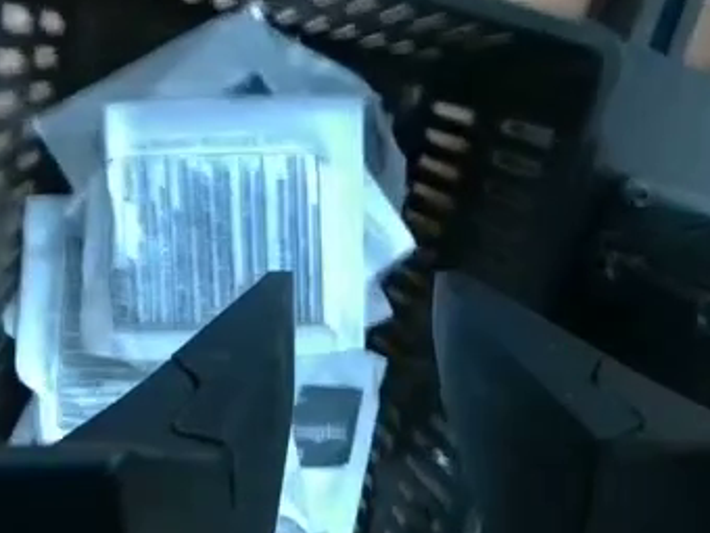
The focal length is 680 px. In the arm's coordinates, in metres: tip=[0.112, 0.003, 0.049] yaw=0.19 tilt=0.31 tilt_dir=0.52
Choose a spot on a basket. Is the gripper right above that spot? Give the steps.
Basket: at (7, 118)
Spot straight below the gripper: (333, 248)
Gap right in the picture ≈ -0.056 m
Gap up in the picture ≈ 0.027 m
Picture right, in the arm's axes = (cos(yaw), sin(yaw)) = (cos(0.19), sin(0.19)) = (0.982, 0.189)
Picture up, in the arm's axes = (-sin(yaw), cos(yaw)) = (-0.189, 0.982)
Move = gap right · picture right + gap up · picture up = -0.056 · (0.982, 0.189) + 0.027 · (-0.189, 0.982) = (-0.060, 0.016) m
New position = tip + move = (0.112, 0.003) + (-0.060, 0.016) = (0.052, 0.019) m
Distance to move = √((-0.060)² + 0.016²) = 0.062 m
Lined up (within 0.02 m)? 0.062 ≥ 0.02, so no
